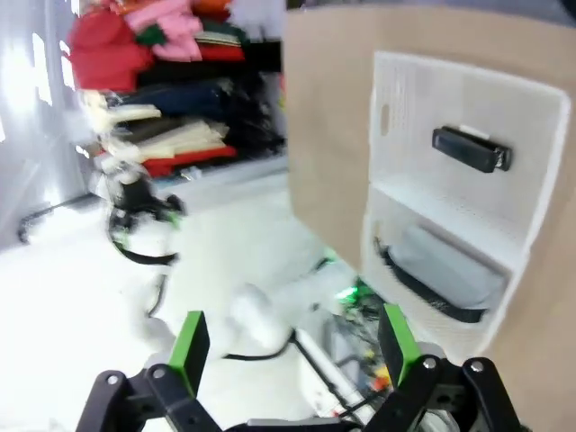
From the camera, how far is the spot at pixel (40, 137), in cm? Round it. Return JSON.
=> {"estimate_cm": 251}
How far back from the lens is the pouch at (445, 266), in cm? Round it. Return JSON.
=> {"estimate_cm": 49}
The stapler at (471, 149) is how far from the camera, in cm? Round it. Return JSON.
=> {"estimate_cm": 37}
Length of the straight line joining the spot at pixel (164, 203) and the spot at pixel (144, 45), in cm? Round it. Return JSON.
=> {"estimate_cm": 117}
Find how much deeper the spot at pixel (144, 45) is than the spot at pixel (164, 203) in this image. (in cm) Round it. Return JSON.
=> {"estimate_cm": 71}
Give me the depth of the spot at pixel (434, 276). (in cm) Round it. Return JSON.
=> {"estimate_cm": 49}
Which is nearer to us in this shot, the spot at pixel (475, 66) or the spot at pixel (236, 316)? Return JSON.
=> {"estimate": "spot at pixel (475, 66)"}
